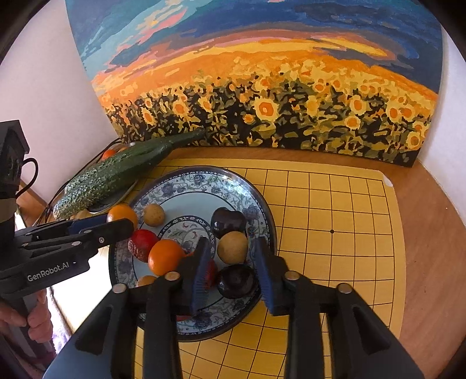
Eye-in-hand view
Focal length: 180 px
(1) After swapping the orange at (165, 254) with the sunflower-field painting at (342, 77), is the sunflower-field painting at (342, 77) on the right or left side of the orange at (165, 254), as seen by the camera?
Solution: left
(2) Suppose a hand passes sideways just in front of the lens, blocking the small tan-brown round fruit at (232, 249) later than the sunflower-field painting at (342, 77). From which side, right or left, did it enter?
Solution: right
